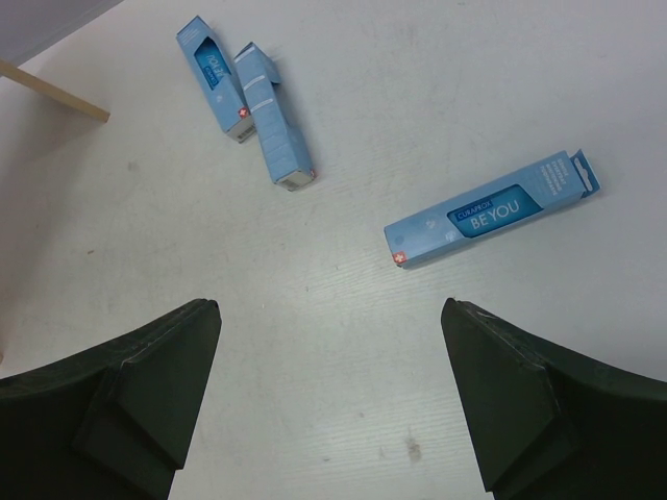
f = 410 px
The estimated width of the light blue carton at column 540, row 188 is 0.040 m.
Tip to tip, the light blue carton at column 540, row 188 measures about 0.167 m.
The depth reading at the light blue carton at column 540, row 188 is 0.320 m.
